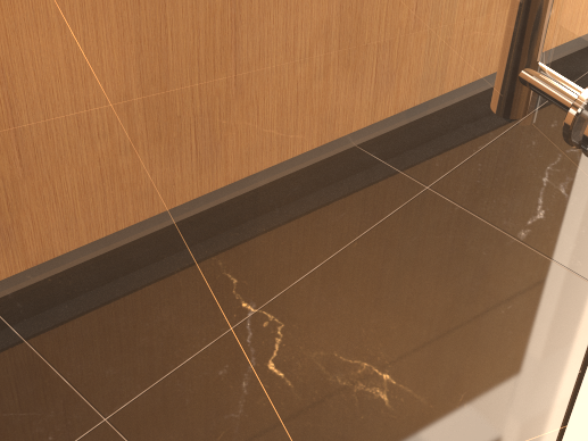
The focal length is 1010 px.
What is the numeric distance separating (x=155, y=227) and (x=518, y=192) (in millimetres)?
257

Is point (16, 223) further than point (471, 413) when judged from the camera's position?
No

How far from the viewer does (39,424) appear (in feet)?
1.54

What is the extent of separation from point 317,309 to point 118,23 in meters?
0.24

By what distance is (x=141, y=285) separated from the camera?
0.45 m

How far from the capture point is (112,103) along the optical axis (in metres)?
0.38

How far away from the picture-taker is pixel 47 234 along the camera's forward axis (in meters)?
0.40

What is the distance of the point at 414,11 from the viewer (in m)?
0.46

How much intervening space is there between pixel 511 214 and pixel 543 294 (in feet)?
0.38

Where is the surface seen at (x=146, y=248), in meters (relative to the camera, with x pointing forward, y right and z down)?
(0.44, -0.07, 0.01)

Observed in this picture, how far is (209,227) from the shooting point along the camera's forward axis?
46 cm

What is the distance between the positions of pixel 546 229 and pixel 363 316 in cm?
15

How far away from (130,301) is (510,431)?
1.50 ft

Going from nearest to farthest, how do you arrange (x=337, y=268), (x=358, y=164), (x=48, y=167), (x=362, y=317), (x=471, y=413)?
(x=48, y=167) < (x=358, y=164) < (x=337, y=268) < (x=362, y=317) < (x=471, y=413)

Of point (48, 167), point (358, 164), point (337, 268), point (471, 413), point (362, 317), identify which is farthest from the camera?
point (471, 413)

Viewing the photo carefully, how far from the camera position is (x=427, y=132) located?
0.52 meters

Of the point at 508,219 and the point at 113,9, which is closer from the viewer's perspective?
the point at 113,9

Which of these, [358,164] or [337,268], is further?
[337,268]

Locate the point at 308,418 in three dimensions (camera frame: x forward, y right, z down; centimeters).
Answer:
(62, 1, 12)

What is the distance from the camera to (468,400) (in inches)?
29.2

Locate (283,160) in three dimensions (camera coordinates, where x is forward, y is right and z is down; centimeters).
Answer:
(46, 0, -3)

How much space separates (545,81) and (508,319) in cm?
20

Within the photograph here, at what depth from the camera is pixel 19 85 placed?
35cm
